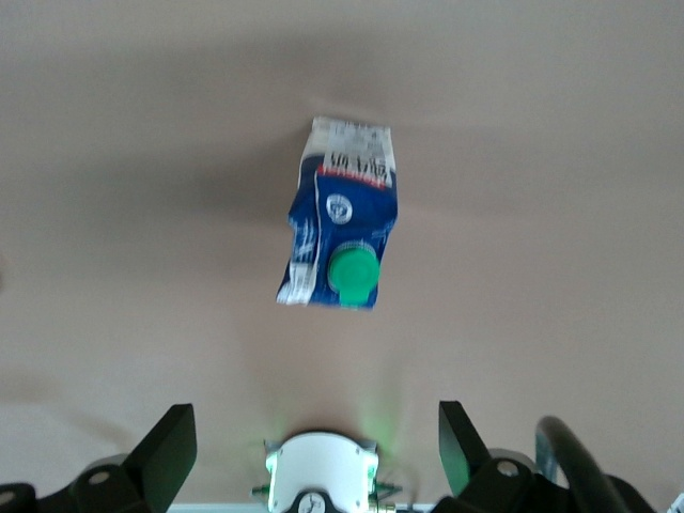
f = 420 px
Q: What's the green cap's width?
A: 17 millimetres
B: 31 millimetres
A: B
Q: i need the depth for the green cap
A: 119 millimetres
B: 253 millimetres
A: B
